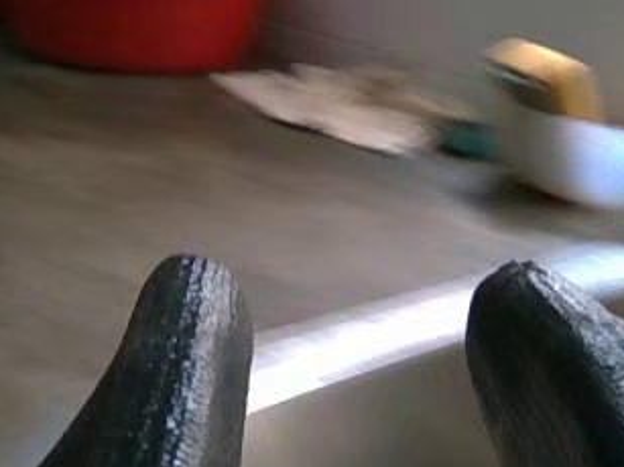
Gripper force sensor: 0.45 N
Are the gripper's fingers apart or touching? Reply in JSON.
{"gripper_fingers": "apart"}
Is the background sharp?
No, the background is blurred, apparently by motion.
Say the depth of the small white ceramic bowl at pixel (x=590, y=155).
0.470 m
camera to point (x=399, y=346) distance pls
0.315 m
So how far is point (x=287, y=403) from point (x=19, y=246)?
0.149 m
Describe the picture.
Two dark gripper fingers point over a blurry greyish-brown surface with a bright pale edge, with a red container, a flat pale item like a cloth, and a white container holding something yellow beyond.
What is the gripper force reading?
0.45 N
